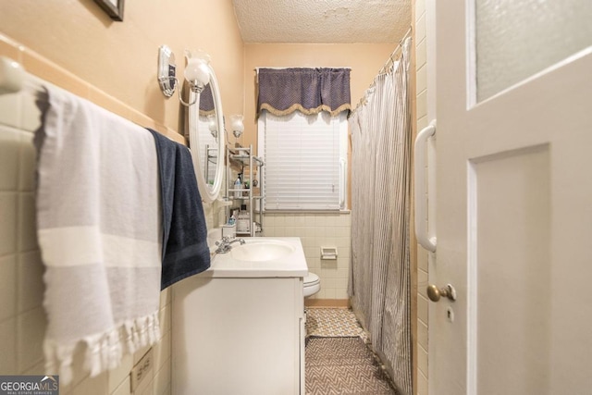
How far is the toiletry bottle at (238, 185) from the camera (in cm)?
181.2
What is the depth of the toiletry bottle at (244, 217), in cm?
173.8
